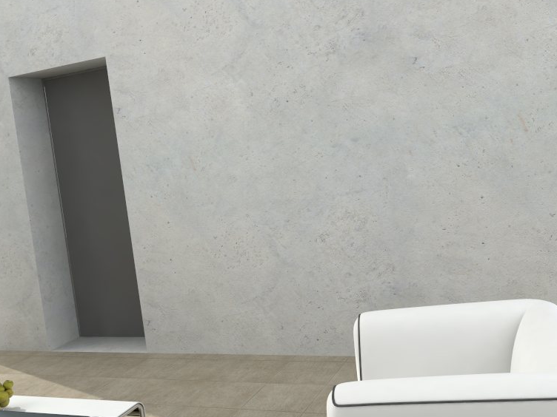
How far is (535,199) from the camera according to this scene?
3548mm

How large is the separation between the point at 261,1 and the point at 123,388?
8.23ft

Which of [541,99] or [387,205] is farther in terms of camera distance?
[387,205]

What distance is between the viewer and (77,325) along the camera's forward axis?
210 inches

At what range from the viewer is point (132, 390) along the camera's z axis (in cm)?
395

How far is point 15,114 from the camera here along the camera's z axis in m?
4.87

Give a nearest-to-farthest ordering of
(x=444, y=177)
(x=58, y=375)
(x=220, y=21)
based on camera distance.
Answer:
1. (x=444, y=177)
2. (x=220, y=21)
3. (x=58, y=375)

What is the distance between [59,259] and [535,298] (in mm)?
3511

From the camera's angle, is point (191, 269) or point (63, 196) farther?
point (63, 196)

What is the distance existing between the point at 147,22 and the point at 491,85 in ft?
7.34

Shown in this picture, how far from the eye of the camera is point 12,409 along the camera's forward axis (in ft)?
10.2

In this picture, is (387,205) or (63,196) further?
(63,196)

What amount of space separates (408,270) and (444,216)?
385 mm

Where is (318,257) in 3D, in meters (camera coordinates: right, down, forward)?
(0.25, 0.30, 4.08)

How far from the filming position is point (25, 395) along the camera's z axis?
13.5 feet

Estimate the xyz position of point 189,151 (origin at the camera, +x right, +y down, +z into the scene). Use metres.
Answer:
(-0.59, -0.38, 4.32)

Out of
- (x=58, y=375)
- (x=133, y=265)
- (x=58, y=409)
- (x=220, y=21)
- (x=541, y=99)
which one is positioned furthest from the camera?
(x=133, y=265)

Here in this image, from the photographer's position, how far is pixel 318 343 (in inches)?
164

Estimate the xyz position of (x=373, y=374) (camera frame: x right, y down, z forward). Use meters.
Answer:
(0.33, 0.58, 2.32)

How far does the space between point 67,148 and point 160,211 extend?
1.20 meters

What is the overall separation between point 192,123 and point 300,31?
3.09ft

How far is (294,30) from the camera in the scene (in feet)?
12.9

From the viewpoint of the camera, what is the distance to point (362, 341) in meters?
2.34
